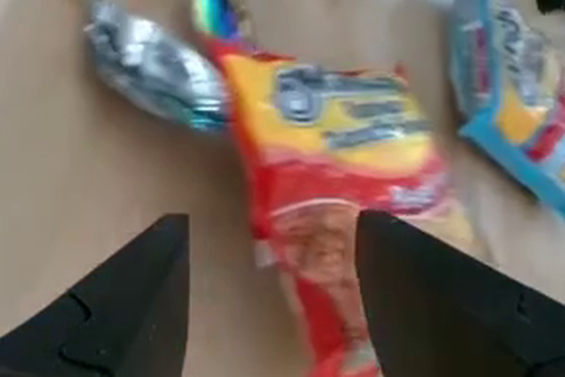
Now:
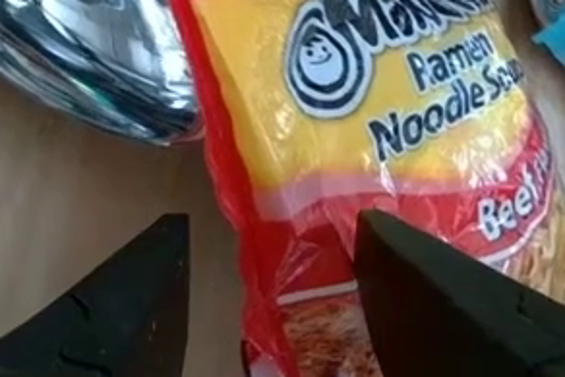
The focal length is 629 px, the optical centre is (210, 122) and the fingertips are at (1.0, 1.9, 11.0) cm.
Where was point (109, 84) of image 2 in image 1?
[178, 101]
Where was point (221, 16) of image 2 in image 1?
[238, 66]
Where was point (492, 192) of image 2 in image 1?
[400, 183]
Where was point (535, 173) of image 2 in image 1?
[433, 183]
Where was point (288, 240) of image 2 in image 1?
[277, 177]
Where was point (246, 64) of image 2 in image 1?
[252, 91]
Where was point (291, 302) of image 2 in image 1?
[280, 207]
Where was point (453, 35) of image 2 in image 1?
[376, 97]
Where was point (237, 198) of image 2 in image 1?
[248, 152]
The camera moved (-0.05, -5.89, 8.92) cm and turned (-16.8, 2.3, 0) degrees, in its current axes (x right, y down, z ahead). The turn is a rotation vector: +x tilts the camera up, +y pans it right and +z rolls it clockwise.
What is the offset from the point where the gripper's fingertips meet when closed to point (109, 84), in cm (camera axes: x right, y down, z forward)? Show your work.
Same point in image 1: (178, 101)
Lens distortion: small
With the camera's turn undone = (178, 101) rotated by (16.8, -2.3, 0) degrees = (150, -91)
Shift in y = -91 - 84 = -175 px
Pixels from centre = -91 - 122 = -213 px
Depth = (focal length * move down - pixels from centre * move ahead) / shift = (629 * (-5.89) - (-213) * 8.92) / (-175) = (-3704.81 - (-1899.96)) / (-175) = -1804.85 / (-175) = 10.3 cm
Right of the camera = (x - centre x) * depth / focal length = (109 - 210) * 10.3 / 629 = -1.7 cm
Down from the camera = (y - centre y) * depth / focal length = (84 - 122) * 10.3 / 629 = -0.6 cm
From the fingertips = (right, down, depth) - fingertips = (-1.7, -0.6, 10.3) - (1.0, 1.9, 11.0) = (-2.7, -2.5, -0.7) cm
If I closed now, would that point be between the fingertips? no
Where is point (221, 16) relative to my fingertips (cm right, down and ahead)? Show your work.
Same point in image 1: (238, 66)
Lens distortion: small
With the camera's turn undone = (238, 66) rotated by (16.8, -2.3, 0) degrees = (214, -131)
Shift in y = -131 - 16 = -147 px
Pixels from centre = -131 - 122 = -253 px
Depth = (focal length * move down - pixels from centre * move ahead) / shift = (629 * (-5.89) - (-253) * 8.92) / (-147) = (-3704.81 - (-2256.76)) / (-147) = -1448.05 / (-147) = 9.9 cm
Right of the camera = (x - centre x) * depth / focal length = (221 - 210) * 9.9 / 629 = 0.2 cm
Down from the camera = (y - centre y) * depth / focal length = (16 - 122) * 9.9 / 629 = -1.7 cm
From the fingertips = (right, down, depth) - fingertips = (0.2, -1.7, 9.9) - (1.0, 1.9, 11.0) = (-0.8, -3.6, -1.1) cm
If I closed now, would that point be between the fingertips? no
